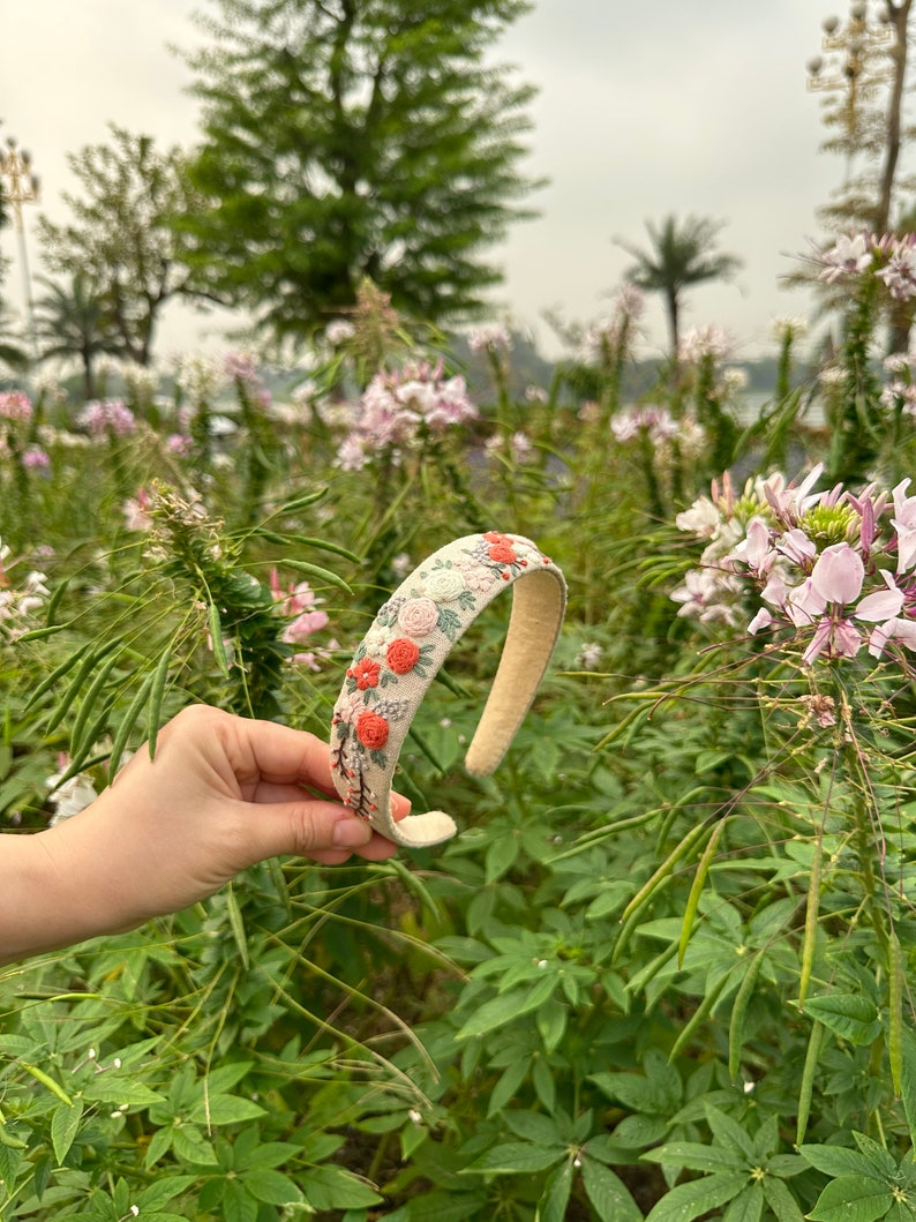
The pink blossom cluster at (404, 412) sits 84.1 centimetres from the camera.
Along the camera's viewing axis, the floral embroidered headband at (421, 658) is 47.4 centimetres out.
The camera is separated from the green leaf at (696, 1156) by 49.7 centimetres.
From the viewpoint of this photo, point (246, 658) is 54.5 centimetres away.
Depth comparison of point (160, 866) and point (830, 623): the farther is point (160, 866).
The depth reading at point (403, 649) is 47.4 centimetres.
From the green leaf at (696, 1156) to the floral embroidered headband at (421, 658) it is 28.4 centimetres.
